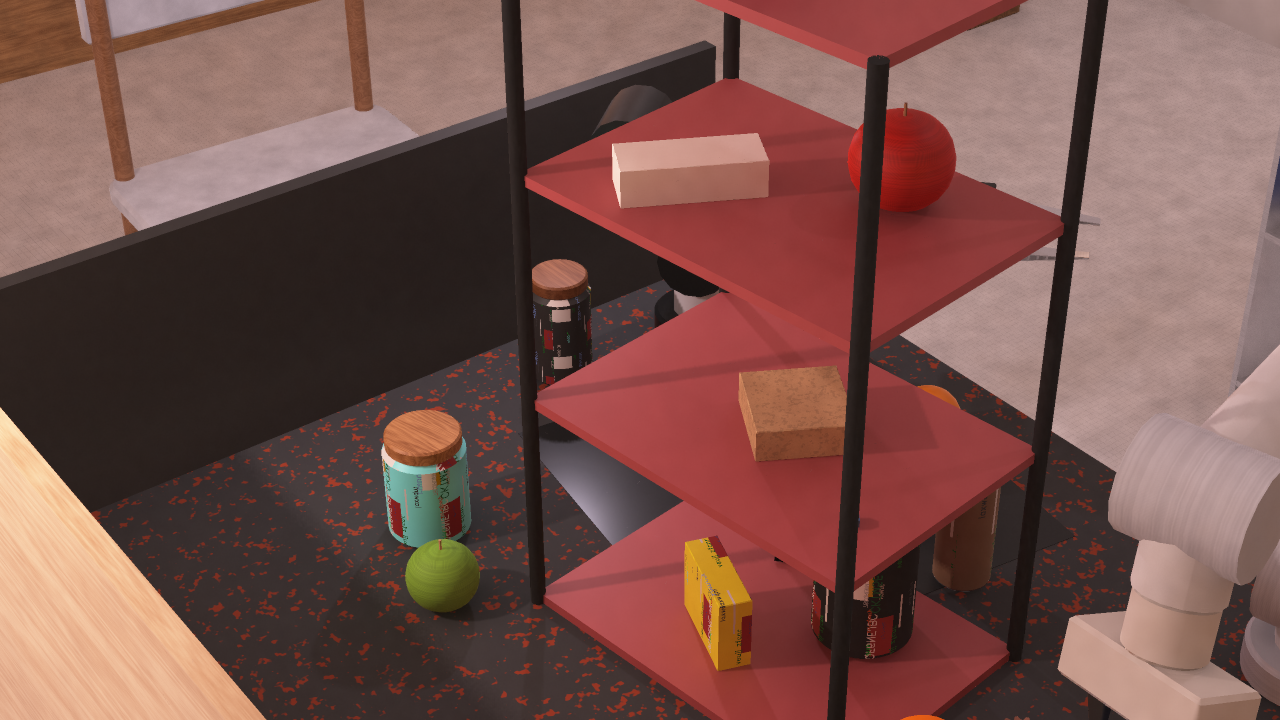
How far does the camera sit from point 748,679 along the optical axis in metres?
1.725

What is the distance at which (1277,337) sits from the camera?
280.4cm

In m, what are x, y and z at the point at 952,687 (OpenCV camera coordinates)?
(0.266, 0.278, 1.715)

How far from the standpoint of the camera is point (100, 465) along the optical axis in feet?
6.673

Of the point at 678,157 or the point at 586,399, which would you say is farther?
the point at 586,399

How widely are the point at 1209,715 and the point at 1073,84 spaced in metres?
2.926

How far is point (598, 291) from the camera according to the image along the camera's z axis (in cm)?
235.8

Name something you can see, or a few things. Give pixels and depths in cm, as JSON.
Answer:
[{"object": "box", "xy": [794, 412], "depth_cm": 163.0}]

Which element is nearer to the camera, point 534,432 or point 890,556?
point 890,556

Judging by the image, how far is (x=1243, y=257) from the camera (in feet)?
11.628

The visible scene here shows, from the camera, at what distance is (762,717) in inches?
66.43

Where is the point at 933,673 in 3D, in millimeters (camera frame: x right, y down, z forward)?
(252, 269, 1730)

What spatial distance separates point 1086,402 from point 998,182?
714 mm

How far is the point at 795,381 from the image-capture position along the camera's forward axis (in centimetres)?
166.6

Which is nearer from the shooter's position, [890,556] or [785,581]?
[890,556]

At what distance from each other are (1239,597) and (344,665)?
2.638 ft

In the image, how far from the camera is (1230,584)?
1.366 m

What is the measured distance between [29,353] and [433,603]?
1.566ft
